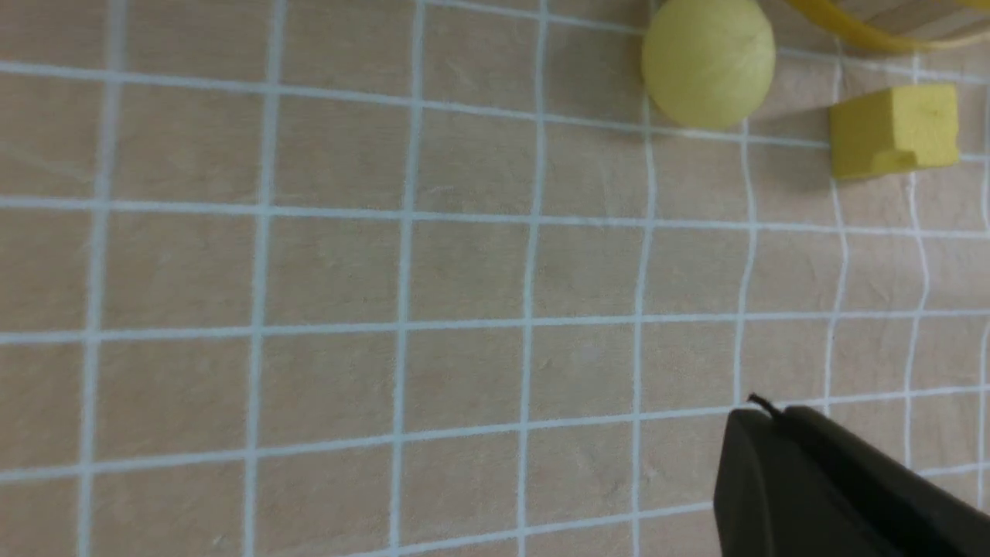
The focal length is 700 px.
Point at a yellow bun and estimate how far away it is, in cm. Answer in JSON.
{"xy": [709, 52], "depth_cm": 25.7}
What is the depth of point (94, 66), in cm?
22.0
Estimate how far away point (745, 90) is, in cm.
26.4
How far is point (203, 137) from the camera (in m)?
0.229
